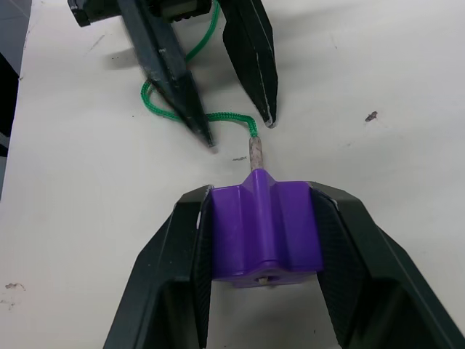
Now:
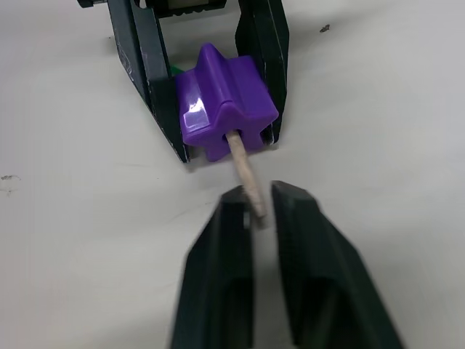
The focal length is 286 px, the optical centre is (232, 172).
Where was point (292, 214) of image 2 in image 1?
on the gripper
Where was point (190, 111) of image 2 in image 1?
moved
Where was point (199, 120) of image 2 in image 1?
moved
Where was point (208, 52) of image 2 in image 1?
moved
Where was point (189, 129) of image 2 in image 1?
moved
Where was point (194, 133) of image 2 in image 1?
moved
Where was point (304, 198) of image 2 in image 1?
on the gripper
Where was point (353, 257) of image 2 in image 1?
on the gripper
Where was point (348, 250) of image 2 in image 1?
on the gripper
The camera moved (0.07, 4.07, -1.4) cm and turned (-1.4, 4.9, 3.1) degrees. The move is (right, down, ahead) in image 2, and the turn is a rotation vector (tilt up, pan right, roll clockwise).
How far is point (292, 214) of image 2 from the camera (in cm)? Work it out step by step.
In image 1: it moves with the camera, so can't triangulate
Depth ~ 7.5 cm
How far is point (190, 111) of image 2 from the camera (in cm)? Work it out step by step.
In image 1: it moved, so can't triangulate
Depth ~ 9.7 cm
